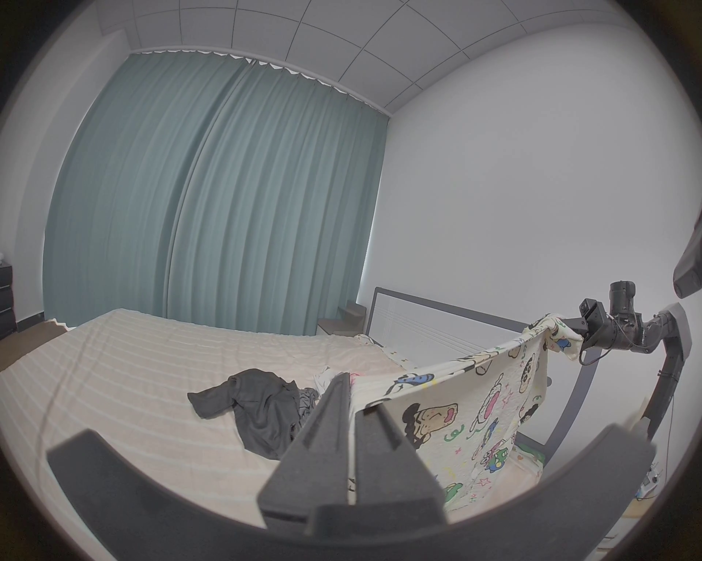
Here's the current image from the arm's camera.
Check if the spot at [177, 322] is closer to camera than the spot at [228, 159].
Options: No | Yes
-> Yes
